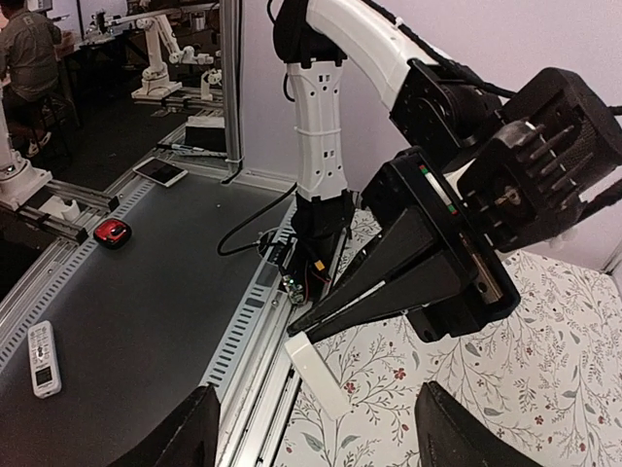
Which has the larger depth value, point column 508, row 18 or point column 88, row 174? Point column 88, row 174
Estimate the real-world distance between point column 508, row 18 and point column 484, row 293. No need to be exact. 535 mm
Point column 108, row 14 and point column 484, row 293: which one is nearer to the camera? Point column 484, row 293
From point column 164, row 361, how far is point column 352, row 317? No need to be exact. 398 mm
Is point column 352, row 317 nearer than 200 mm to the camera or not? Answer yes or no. Yes
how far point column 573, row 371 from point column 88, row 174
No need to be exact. 2864 mm
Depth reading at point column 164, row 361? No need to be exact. 424 mm
